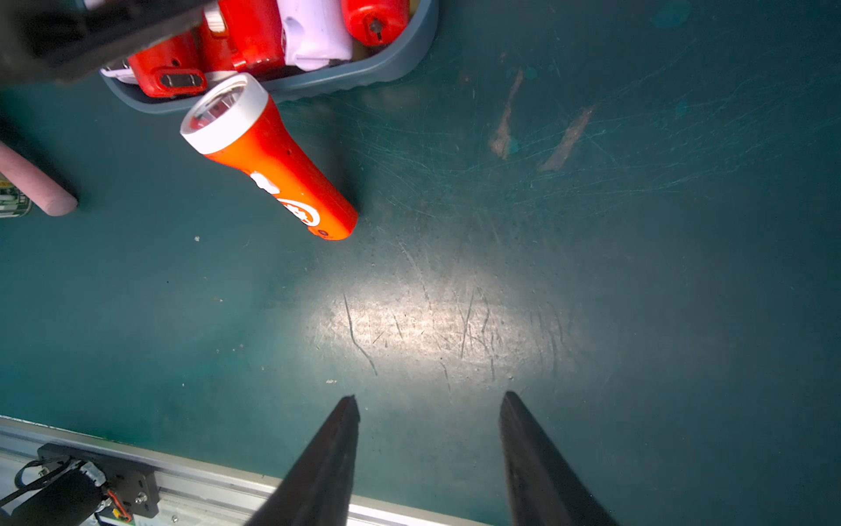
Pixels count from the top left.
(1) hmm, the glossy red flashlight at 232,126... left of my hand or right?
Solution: Left
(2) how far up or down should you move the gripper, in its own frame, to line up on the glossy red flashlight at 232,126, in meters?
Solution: Up by 0.075m
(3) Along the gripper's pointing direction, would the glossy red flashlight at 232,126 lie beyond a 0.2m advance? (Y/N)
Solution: N
